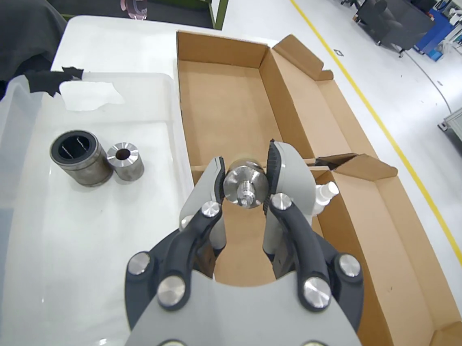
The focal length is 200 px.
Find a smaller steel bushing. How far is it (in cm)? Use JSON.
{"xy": [127, 160], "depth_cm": 26.1}
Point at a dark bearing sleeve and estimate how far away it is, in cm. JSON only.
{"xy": [80, 158], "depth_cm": 22.6}
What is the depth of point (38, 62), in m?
0.422
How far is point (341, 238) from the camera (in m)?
0.311
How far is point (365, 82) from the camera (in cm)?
210.2
